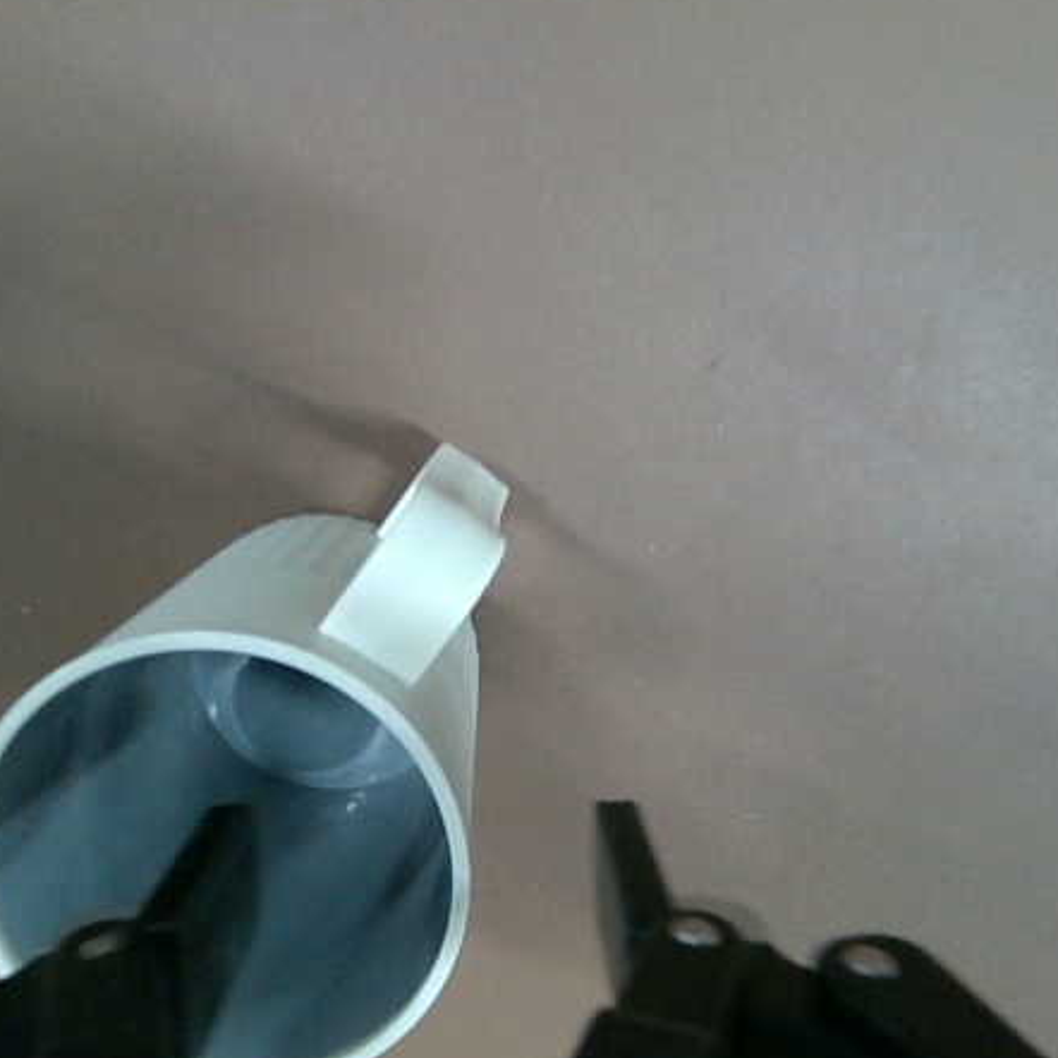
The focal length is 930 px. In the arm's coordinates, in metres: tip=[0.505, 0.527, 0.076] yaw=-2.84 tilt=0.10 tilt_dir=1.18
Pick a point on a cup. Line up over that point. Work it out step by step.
Cup: at (245, 692)
Going straight down, the gripper lands at: (426, 841)
Offset right in the image: about -0.050 m
Offset up in the image: about 0.004 m
Image right, in the arm's axes = (cos(yaw), sin(yaw)) = (cos(-2.84), sin(-2.84)) = (-0.955, -0.297)
Image up, in the arm's axes = (-sin(yaw), cos(yaw)) = (0.297, -0.955)
Move = offset right * image right + offset up * image up = -0.050 * (-0.955, -0.297) + 0.004 * (0.297, -0.955) = (0.049, 0.011) m
New position = tip + move = (0.505, 0.527) + (0.049, 0.011) = (0.554, 0.538) m
Distance to move = sqrt(0.049^2 + 0.011^2) = 0.050 m
Lined up already (within 0.02 m)? 0.050 >= 0.02, so no
